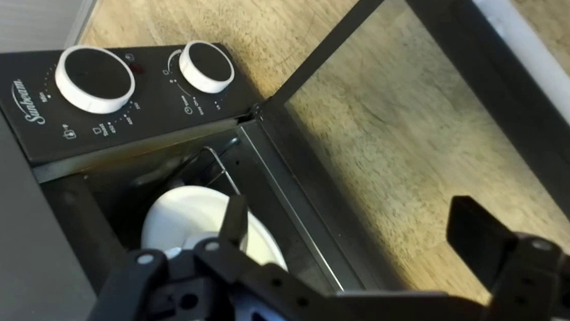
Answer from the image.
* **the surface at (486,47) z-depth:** 0.201 meters
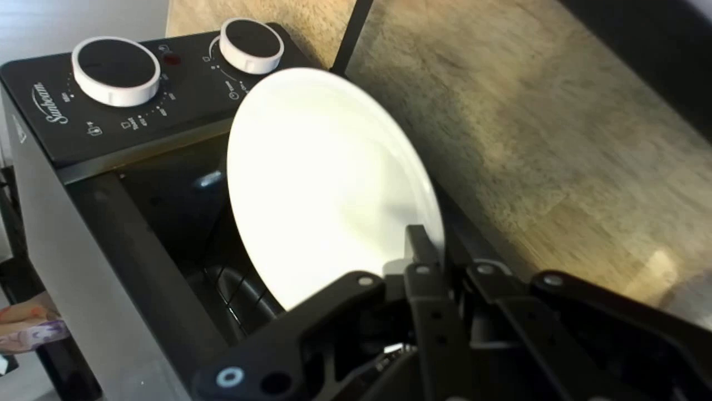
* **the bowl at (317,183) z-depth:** 0.214 meters
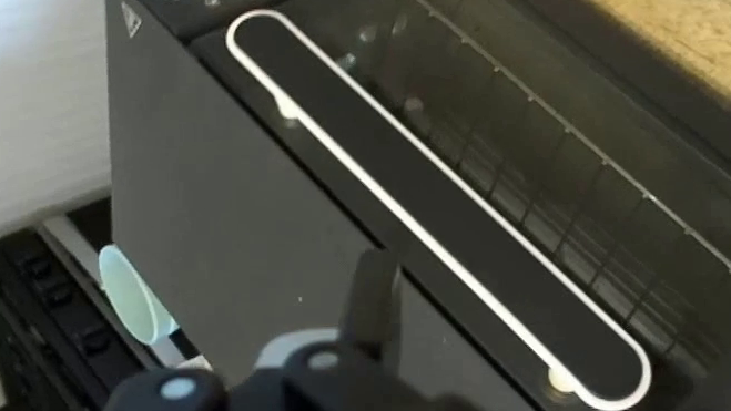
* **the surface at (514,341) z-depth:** 0.282 meters
